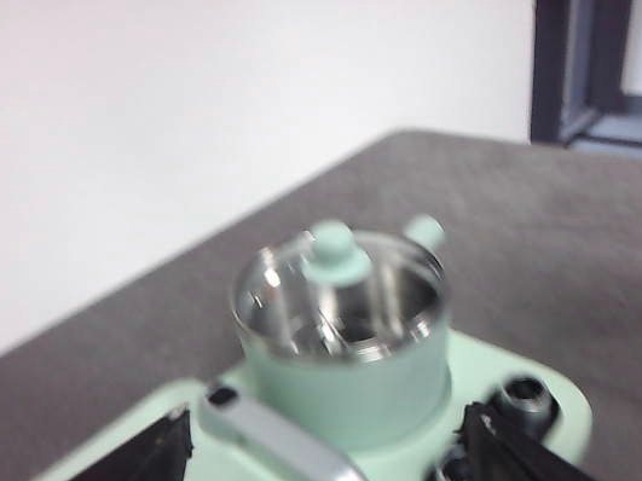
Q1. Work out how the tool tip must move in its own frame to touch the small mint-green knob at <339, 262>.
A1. right 0.3 inches, down 1.7 inches and forward 10.0 inches

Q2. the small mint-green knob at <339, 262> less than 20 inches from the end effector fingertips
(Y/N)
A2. Y

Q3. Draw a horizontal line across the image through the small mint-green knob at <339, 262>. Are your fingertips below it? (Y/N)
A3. Y

